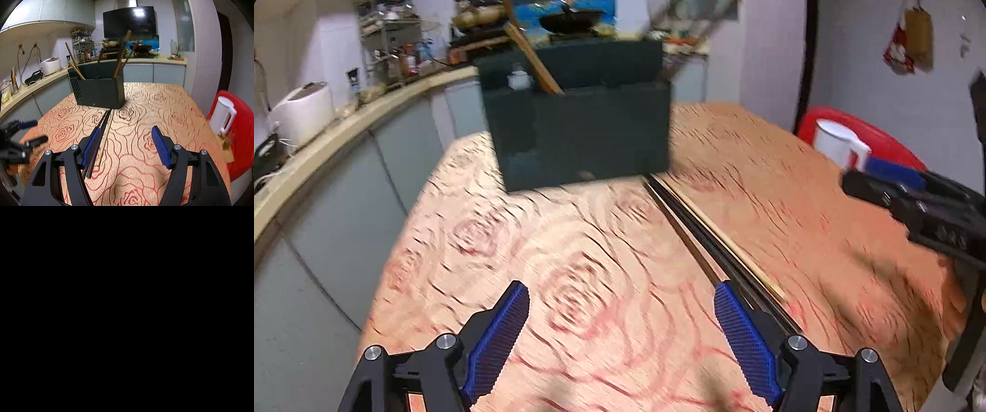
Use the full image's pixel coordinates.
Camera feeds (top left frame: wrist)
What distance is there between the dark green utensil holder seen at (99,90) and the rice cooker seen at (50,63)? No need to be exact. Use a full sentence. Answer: The distance separating the dark green utensil holder seen at (99,90) and the rice cooker seen at (50,63) is roughly 104 cm.
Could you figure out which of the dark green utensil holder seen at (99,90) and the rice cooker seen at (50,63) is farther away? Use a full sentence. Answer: Between the dark green utensil holder seen at (99,90) and the rice cooker seen at (50,63), the more distant from the lens is the rice cooker.
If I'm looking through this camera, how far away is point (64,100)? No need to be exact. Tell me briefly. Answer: Point (64,100) sits 46 cm from the camera.
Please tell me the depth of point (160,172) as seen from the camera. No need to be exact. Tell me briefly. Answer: Point (160,172) lies at roughly 14 cm from the camera.
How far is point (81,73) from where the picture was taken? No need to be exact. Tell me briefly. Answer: Point (81,73) has a depth from the camera of 35 cm.
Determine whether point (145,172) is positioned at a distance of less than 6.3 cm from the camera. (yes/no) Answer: No
